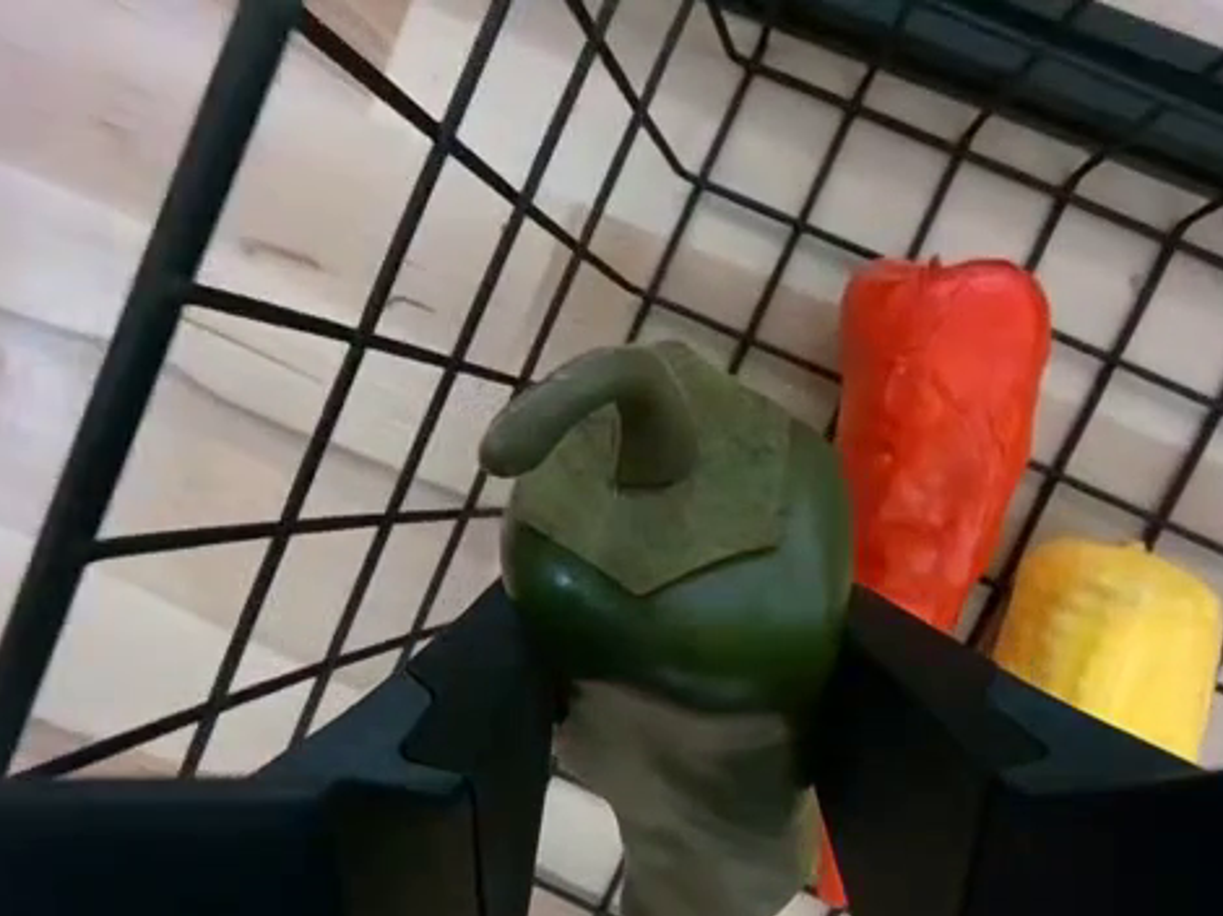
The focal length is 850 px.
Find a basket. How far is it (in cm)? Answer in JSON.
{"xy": [1125, 144], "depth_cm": 18.4}
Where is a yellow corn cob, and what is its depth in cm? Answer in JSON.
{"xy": [1109, 638], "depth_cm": 16.0}
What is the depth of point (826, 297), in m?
0.20
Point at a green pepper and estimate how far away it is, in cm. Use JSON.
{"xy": [675, 555], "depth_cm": 8.2}
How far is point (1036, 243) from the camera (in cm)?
19.4
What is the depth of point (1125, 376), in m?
0.20
